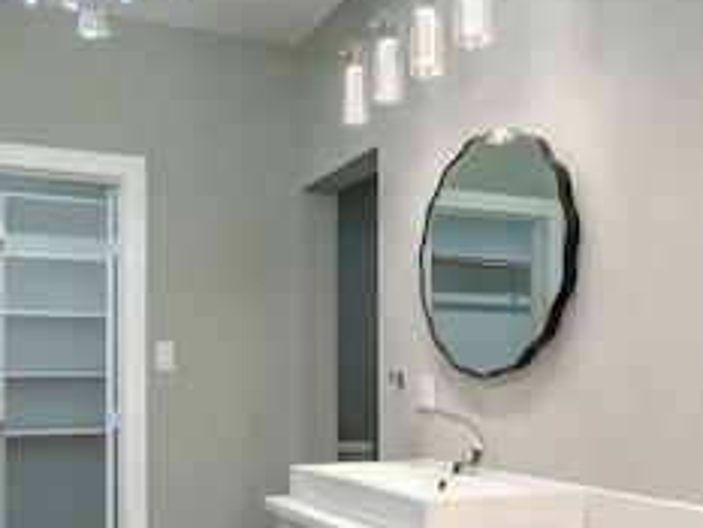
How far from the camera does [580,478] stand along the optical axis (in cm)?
197

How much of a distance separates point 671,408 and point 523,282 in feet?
1.92

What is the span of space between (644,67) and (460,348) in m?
0.94

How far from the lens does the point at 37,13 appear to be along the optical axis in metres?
3.36

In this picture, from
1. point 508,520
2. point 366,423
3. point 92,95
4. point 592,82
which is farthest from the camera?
point 366,423

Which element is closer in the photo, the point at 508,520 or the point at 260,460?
the point at 508,520

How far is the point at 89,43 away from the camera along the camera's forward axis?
3443 mm

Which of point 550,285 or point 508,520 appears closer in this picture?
point 508,520

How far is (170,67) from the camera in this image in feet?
11.8

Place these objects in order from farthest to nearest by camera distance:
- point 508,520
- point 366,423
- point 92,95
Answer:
point 366,423 → point 92,95 → point 508,520

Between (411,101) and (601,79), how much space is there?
0.93 m

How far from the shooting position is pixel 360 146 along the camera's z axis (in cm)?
326

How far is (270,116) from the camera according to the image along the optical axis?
3.76m

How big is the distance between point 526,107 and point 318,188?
157cm

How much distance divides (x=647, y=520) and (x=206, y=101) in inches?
103

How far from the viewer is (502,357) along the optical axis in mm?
2277

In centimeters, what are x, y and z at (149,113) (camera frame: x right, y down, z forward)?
(-86, -61, 351)

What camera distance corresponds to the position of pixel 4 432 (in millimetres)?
4343

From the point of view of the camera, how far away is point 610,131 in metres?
2.00

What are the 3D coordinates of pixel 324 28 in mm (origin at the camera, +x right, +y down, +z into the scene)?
(-127, -967, 3631)

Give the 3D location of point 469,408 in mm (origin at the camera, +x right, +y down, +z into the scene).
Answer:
(356, 457, 2456)

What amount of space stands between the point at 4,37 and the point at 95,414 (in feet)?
7.51

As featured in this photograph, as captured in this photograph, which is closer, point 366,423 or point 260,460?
point 260,460
